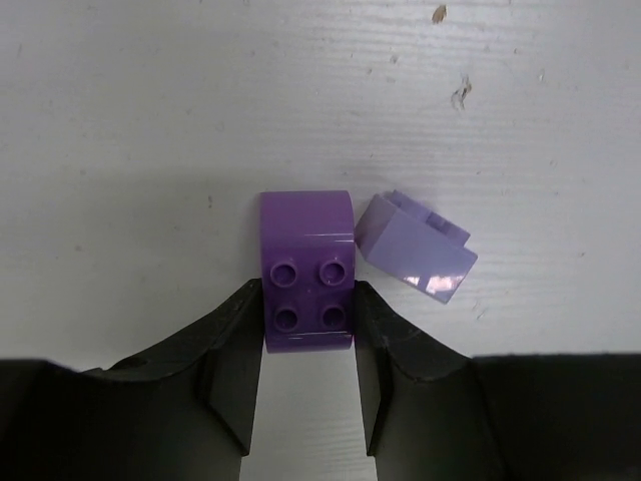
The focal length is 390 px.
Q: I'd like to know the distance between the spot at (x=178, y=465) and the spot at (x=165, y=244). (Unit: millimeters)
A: 94
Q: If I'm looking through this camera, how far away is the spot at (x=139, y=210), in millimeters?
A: 141
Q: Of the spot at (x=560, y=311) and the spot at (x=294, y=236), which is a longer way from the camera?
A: spot at (x=560, y=311)
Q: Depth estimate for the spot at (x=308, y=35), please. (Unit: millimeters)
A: 130
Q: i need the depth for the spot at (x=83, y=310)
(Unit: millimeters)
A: 150
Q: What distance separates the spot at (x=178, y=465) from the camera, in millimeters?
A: 67
